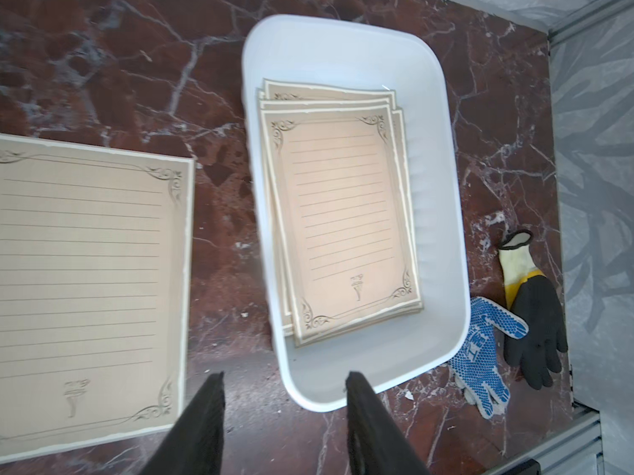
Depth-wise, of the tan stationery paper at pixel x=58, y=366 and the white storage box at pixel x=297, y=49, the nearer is the tan stationery paper.
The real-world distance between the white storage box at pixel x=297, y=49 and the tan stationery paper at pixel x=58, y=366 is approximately 36 cm.
